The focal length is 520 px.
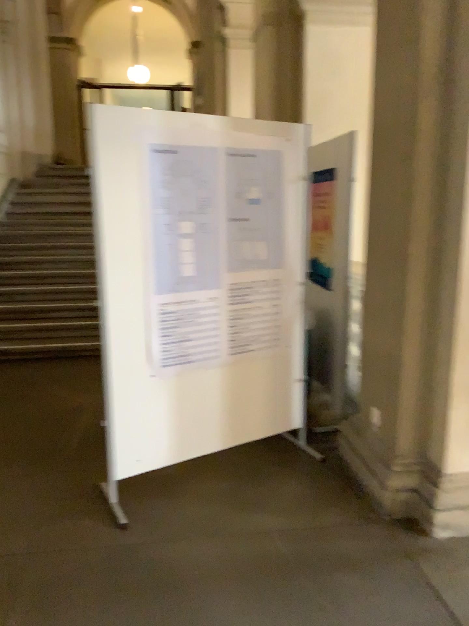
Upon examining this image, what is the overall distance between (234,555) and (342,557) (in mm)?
464

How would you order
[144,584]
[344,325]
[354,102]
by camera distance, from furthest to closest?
[354,102] > [344,325] > [144,584]

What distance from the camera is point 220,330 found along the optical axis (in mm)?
2795

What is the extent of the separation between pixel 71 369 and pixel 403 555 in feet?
11.8

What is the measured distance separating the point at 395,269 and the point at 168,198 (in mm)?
1161

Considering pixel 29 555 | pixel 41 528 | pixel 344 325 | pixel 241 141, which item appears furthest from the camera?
pixel 344 325

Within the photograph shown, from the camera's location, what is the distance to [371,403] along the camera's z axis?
9.41ft

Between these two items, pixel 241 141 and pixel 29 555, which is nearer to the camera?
pixel 29 555

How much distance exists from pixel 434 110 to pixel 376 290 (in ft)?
3.07

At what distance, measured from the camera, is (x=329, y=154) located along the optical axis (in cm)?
407

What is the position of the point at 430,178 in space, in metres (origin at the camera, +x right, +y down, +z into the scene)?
(0.86, -0.59, 2.30)

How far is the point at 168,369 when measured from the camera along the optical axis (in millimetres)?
2670

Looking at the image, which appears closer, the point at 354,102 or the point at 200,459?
the point at 200,459

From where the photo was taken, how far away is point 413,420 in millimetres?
2539

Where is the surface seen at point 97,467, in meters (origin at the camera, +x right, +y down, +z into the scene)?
(-0.80, 0.91, 3.01)

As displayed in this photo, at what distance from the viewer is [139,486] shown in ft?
9.12

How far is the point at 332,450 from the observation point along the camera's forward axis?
3.22 meters

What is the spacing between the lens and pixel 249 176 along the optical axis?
8.95 ft

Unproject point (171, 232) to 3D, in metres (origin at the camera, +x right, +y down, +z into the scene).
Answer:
(-0.32, -0.39, 2.56)

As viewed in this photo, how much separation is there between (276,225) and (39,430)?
7.05 ft

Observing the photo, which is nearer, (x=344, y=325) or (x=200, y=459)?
(x=200, y=459)

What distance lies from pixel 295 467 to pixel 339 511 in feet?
1.56

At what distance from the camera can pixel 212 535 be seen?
2387 mm
